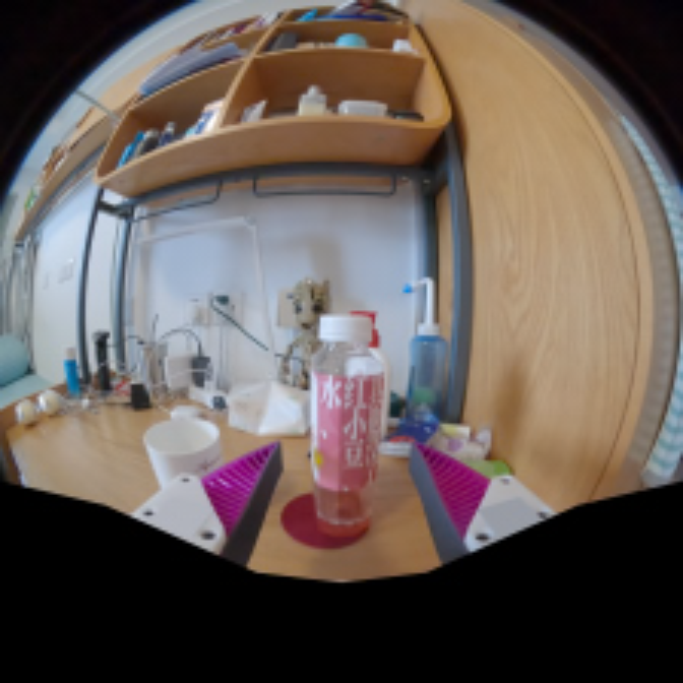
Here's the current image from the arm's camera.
Estimate depth: the spot at (x=160, y=221). Answer in a sentence.
=> From where the picture was taken, the spot at (x=160, y=221) is about 56.3 centimetres away.
The spot at (x=218, y=190) — depth? Answer in a sentence.
=> Looking through the camera, the spot at (x=218, y=190) is about 45.3 centimetres away.
Depth reading at the spot at (x=263, y=358)? Answer in a sentence.
=> Relative to the camera, the spot at (x=263, y=358) sits at a depth of 60.7 centimetres.
If I'm looking through this camera, how far away is the spot at (x=138, y=449)? Answer in a sentence.
=> The picture puts the spot at (x=138, y=449) at a depth of 27.4 centimetres.
I'd like the distance from the camera to the spot at (x=343, y=446). Answer in a sentence.
=> Along the camera's viewing axis, the spot at (x=343, y=446) is 17.9 centimetres out.
how far is it the spot at (x=160, y=221) to the spot at (x=218, y=190)
Answer in a sentence.
=> As the crow flies, the spot at (x=160, y=221) to the spot at (x=218, y=190) is 27.7 centimetres.
